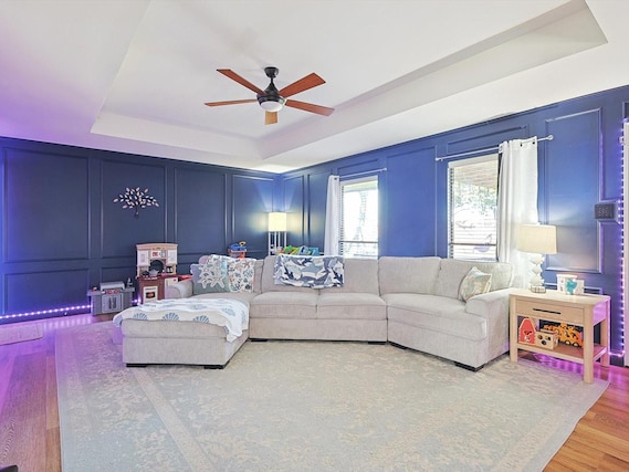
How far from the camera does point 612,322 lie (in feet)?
10.6

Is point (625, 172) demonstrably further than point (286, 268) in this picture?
No

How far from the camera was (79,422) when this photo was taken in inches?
87.5

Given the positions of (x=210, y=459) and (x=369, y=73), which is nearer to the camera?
(x=210, y=459)

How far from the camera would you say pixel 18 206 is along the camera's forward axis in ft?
16.0

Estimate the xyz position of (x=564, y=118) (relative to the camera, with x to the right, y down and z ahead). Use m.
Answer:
(2.48, -1.16, 3.51)

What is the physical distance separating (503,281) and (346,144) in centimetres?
281

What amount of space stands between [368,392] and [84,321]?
13.8 ft

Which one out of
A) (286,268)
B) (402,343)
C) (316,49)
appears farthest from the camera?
(286,268)

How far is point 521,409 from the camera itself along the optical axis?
239 centimetres

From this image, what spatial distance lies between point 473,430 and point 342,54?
9.96ft

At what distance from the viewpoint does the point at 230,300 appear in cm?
373

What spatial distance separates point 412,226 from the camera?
5076 mm

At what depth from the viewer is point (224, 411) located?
7.72 ft

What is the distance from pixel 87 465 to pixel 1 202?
4.52 m

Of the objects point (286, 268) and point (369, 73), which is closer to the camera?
point (369, 73)

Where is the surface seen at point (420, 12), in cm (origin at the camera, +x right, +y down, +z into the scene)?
(75, -158, 250)

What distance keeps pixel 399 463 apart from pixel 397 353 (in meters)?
1.72

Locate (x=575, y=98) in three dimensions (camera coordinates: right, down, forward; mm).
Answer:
(2517, -1324, 3413)

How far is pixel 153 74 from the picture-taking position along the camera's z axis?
353 cm

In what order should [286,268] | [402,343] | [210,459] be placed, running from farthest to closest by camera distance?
[286,268] → [402,343] → [210,459]

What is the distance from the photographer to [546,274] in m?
3.67

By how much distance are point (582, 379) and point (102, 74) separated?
4.63 m
